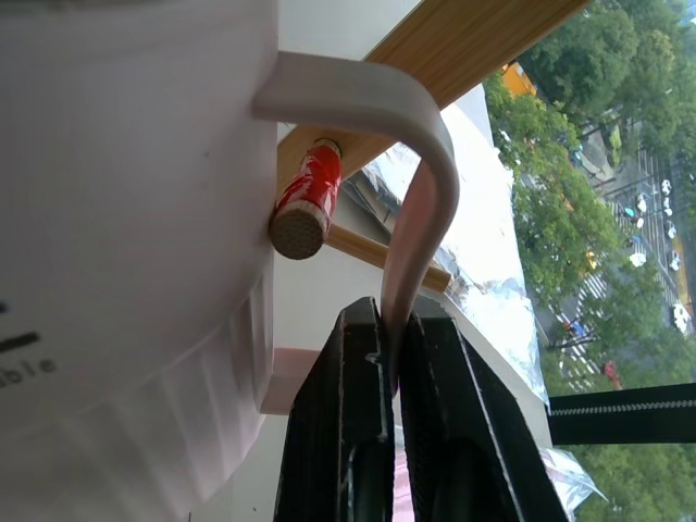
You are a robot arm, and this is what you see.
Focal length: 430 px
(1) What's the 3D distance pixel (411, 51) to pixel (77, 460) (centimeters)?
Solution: 11.6 centimeters
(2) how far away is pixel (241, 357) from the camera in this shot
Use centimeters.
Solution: 9.0 centimeters
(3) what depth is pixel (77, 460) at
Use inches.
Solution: 2.9 inches
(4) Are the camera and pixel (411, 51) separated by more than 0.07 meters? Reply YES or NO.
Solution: YES
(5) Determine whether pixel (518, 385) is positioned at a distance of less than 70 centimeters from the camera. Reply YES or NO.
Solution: YES
